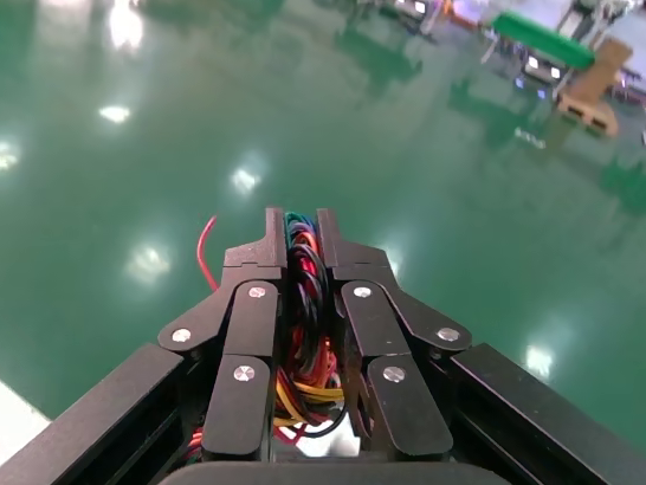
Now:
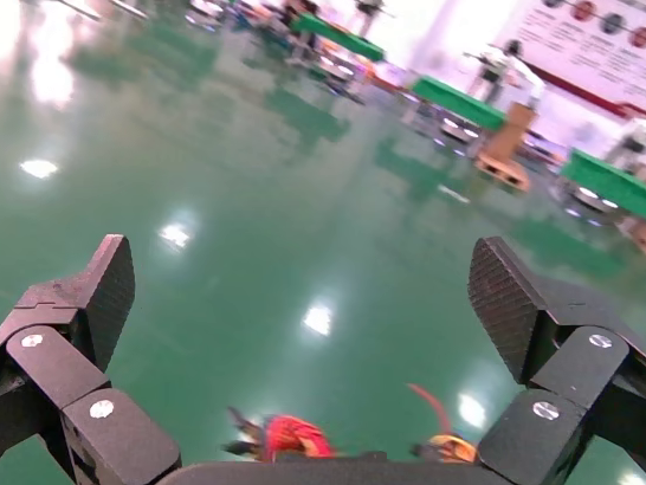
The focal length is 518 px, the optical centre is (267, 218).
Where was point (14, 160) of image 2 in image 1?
[93, 105]
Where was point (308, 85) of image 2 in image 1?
[379, 24]
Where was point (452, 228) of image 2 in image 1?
[530, 175]
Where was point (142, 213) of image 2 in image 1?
[212, 157]
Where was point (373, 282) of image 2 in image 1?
[435, 225]
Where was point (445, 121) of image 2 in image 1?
[528, 59]
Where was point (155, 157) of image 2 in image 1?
[223, 102]
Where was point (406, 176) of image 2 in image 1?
[481, 120]
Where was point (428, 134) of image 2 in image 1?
[508, 74]
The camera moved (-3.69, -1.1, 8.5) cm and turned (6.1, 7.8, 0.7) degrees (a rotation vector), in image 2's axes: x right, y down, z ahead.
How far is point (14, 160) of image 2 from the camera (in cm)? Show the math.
In image 1: (93, 105)
Lens distortion: small
Corrected for the turn = (93, 105) rotated by (-6.1, -7.8, -0.7) degrees = (13, 160)
Parallax in x = 13 - 14 = -1 px, too small to triangulate
Estimated depth ≈ 220.2 cm
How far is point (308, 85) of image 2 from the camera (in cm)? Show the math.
In image 1: (379, 24)
Lens distortion: small
Corrected for the turn = (379, 24) rotated by (-6.1, -7.8, -0.7) degrees = (302, 87)
Parallax in x = 302 - 308 = -6 px, too small to triangulate
Estimated depth ≈ 501.1 cm
